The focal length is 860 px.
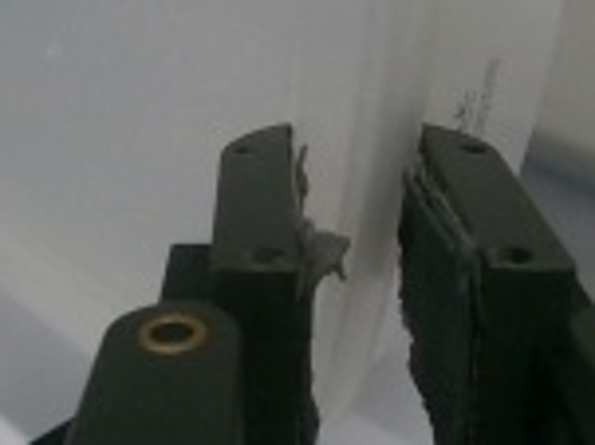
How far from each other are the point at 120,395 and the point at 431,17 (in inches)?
2.62

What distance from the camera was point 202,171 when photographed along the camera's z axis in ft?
0.476

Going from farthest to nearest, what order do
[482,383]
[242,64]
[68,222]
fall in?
1. [68,222]
2. [242,64]
3. [482,383]

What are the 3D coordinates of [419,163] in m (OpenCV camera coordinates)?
(0.016, -0.008, 0.113)

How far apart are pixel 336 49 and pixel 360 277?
1.25 inches

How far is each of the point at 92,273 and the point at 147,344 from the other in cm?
10.9

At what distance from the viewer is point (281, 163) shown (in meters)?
0.102

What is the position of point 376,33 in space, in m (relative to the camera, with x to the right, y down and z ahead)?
(0.009, -0.023, 0.102)

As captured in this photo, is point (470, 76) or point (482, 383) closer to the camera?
point (482, 383)

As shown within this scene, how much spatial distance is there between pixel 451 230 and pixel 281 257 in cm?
2.0

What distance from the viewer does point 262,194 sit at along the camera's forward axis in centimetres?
9.1

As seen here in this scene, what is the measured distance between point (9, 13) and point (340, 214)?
8.5cm

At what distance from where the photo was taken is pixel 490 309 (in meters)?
0.078

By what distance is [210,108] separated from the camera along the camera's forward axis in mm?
136

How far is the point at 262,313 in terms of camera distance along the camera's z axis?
0.077 metres

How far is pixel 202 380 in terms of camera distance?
66mm

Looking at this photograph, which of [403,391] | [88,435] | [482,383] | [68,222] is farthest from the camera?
[403,391]

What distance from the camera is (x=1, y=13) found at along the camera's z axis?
0.162 m

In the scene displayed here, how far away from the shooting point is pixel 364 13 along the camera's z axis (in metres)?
0.102

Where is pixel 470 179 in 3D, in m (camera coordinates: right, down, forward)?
(0.019, -0.005, 0.094)

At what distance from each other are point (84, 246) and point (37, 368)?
0.067 metres

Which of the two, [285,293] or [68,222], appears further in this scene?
[68,222]
